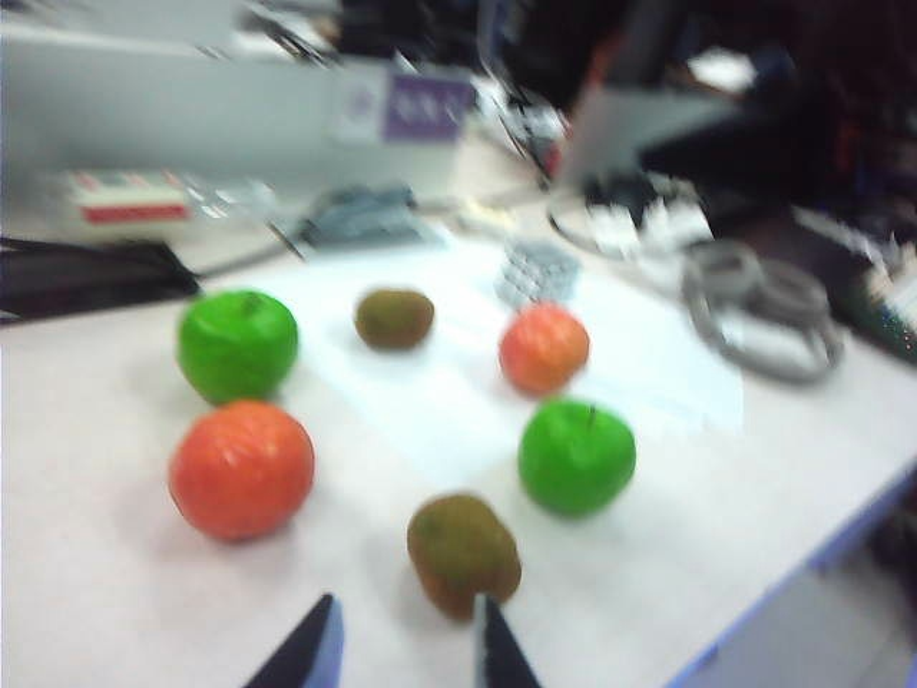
How far does the hand have to reach forward to get level with the kiwi seen at column 463, row 552? I need it in inches.
=> 7.3 inches
Say whether the arm needs to shift left or right to align with the green apple seen at column 578, row 450.
=> right
Suppose you drive the end effector forward by 21 inches. Would you still come up short of the green apple seen at column 578, row 450? True or false?
=> false
